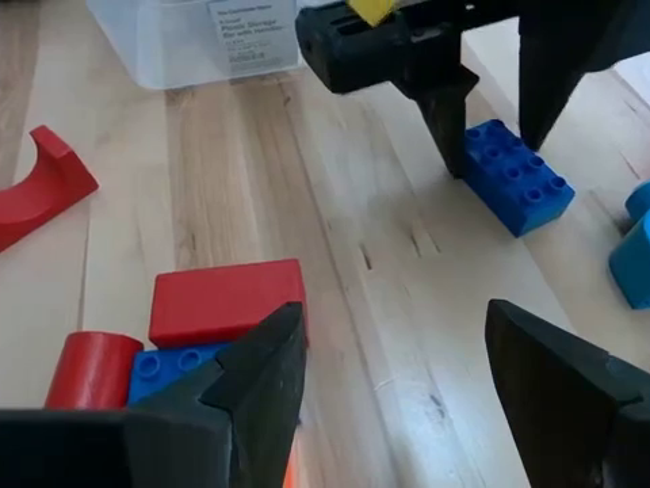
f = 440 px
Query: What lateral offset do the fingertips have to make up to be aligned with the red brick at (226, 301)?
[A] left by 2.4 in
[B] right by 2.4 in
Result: A
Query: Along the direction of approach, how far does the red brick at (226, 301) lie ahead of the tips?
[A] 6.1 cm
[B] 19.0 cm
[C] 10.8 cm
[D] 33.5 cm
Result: A
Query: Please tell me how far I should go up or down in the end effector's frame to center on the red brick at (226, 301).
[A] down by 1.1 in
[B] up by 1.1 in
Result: A
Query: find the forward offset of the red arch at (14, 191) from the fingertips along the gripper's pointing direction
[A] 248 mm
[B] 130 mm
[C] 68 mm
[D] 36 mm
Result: B
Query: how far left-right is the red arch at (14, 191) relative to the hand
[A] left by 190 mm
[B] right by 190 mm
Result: A
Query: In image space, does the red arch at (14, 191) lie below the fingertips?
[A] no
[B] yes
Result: A
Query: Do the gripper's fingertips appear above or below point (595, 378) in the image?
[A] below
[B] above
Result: B
